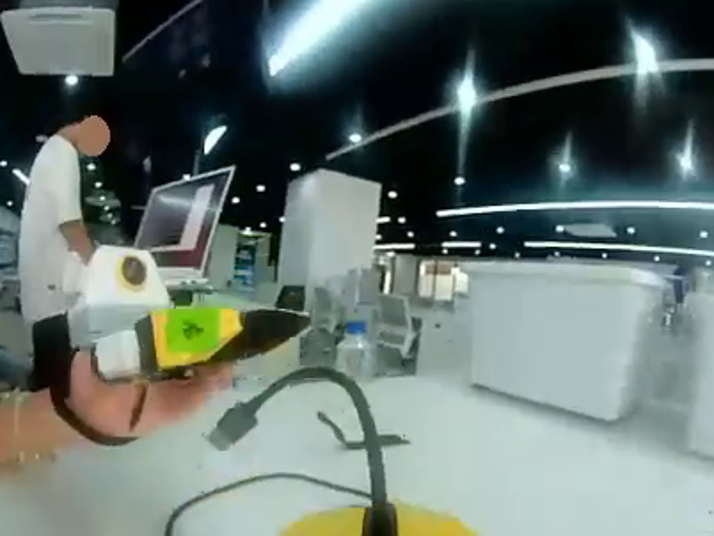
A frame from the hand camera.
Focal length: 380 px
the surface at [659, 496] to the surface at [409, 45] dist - 317.4 centimetres
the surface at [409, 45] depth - 265.7 centimetres
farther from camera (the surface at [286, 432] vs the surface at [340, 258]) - The surface at [340, 258]
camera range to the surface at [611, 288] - 51.8 centimetres
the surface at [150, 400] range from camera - 21.7 centimetres
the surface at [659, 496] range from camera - 25.5 centimetres
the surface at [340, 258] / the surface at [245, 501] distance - 484.4 centimetres
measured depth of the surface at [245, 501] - 27.6 centimetres
